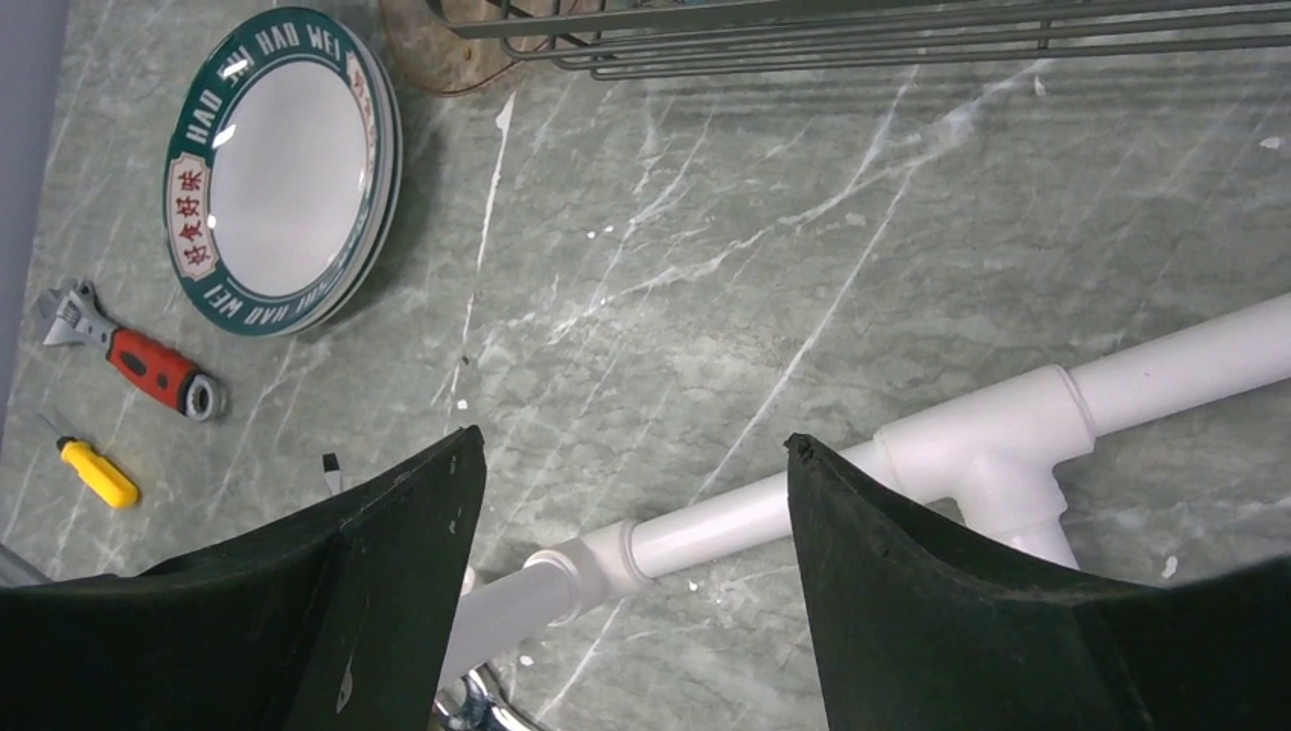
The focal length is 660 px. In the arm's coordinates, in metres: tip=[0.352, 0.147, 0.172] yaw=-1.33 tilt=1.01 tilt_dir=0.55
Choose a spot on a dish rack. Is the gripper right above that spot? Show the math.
Dish rack: at (684, 49)
Spot straight below the gripper: (803, 428)
Offset right in the picture ≈ -0.055 m
Offset up in the picture ≈ 0.184 m
Picture right, in the arm's axes = (cos(yaw), sin(yaw)) = (cos(-1.33), sin(-1.33)) = (0.238, -0.971)
Picture up, in the arm's axes = (-sin(yaw), cos(yaw)) = (0.971, 0.238)
Move = offset right * picture right + offset up * picture up = -0.055 * (0.238, -0.971) + 0.184 * (0.971, 0.238) = (0.166, 0.097) m
New position = tip + move = (0.352, 0.147) + (0.166, 0.097) = (0.518, 0.244) m
Length of the move = sqrt(0.166^2 + 0.097^2) = 0.192 m
Lined up (within 0.02 m)? 0.192 >= 0.02, so no
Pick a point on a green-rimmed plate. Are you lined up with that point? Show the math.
Green-rimmed plate: at (280, 168)
Spot straight below the gripper: (803, 428)
Offset right in the picture ≈ -0.327 m
Offset up in the picture ≈ 0.162 m
Picture right, in the arm's axes = (cos(yaw), sin(yaw)) = (cos(-1.33), sin(-1.33)) = (0.238, -0.971)
Picture up, in the arm's axes = (-sin(yaw), cos(yaw)) = (0.971, 0.238)
Move = offset right * picture right + offset up * picture up = -0.327 * (0.238, -0.971) + 0.162 * (0.971, 0.238) = (0.079, 0.356) m
New position = tip + move = (0.352, 0.147) + (0.079, 0.356) = (0.431, 0.503) m
Length of the move = sqrt(0.079^2 + 0.356^2) = 0.365 m
Lined up (within 0.02 m)? 0.365 >= 0.02, so no
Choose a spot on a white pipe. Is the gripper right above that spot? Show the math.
White pipe: at (1226, 357)
Spot straight below the gripper: (803, 428)
Offset right in the picture ≈ 0.143 m
Offset up in the picture ≈ 0.025 m
Picture right, in the arm's axes = (cos(yaw), sin(yaw)) = (cos(-1.33), sin(-1.33)) = (0.238, -0.971)
Picture up, in the arm's axes = (-sin(yaw), cos(yaw)) = (0.971, 0.238)
Move = offset right * picture right + offset up * picture up = 0.143 * (0.238, -0.971) + 0.025 * (0.971, 0.238) = (0.058, -0.133) m
New position = tip + move = (0.352, 0.147) + (0.058, -0.133) = (0.410, 0.014) m
Length of the move = sqrt(0.058^2 + (-0.133)^2) = 0.145 m
Lined up (within 0.02 m)? 0.145 >= 0.02, so no
